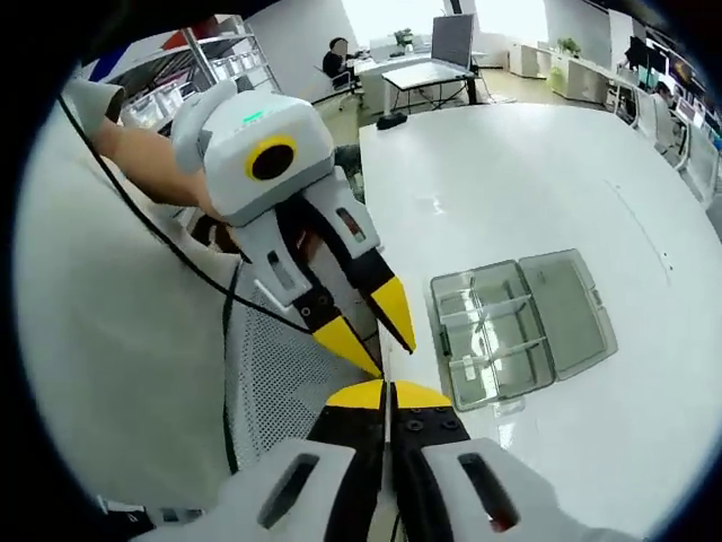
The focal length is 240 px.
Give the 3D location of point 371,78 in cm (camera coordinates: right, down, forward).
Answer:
(-7.5, -184.8, 167.8)

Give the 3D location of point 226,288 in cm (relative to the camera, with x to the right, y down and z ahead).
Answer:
(-15.8, 1.4, 20.8)

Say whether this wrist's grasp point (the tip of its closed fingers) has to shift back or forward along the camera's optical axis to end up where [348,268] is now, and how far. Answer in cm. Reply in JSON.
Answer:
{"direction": "forward", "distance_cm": 2.0}

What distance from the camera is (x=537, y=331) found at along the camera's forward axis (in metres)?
0.230

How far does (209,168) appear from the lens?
0.079 m

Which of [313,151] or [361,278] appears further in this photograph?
[361,278]

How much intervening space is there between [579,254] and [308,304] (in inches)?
14.14

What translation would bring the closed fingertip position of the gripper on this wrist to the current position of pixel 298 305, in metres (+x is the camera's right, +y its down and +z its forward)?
(-0.058, -0.038, 0.003)

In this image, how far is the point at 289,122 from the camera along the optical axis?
85 mm

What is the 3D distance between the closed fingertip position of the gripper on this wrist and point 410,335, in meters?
0.030

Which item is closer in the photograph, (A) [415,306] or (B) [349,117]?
(A) [415,306]

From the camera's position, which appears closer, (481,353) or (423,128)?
(481,353)

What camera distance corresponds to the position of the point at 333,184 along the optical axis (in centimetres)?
14.6

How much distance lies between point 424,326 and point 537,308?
147 millimetres

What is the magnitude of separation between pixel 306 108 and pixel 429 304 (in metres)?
0.280

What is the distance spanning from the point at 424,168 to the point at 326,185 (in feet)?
1.296

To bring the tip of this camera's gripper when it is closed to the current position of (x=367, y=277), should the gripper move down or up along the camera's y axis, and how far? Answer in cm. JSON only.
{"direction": "up", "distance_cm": 5.4}

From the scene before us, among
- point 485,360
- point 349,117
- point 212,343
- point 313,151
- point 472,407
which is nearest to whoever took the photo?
point 313,151

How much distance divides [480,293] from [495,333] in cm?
6.1

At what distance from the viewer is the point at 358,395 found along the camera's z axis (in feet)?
0.290

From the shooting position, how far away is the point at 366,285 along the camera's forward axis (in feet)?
0.477

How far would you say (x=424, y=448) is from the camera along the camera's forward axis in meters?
0.055

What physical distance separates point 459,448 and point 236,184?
0.139 meters

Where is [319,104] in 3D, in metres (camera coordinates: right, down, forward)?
(-1.179, -3.358, 3.709)

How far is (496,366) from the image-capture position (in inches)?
9.88

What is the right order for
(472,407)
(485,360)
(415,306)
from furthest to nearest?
(415,306)
(485,360)
(472,407)

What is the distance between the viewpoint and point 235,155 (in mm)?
81
